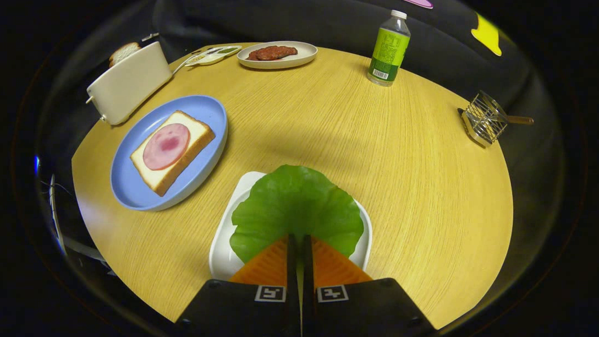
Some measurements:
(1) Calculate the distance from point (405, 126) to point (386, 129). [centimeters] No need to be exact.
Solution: About 4 cm.
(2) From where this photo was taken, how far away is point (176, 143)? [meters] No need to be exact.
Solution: Roughly 0.19 m.
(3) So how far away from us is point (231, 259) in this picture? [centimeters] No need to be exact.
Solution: Roughly 15 cm from the viewpoint.
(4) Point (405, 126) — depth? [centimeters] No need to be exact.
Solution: I'd estimate 25 cm.
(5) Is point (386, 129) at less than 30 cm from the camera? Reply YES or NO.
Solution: YES
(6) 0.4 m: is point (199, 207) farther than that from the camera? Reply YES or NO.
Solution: NO
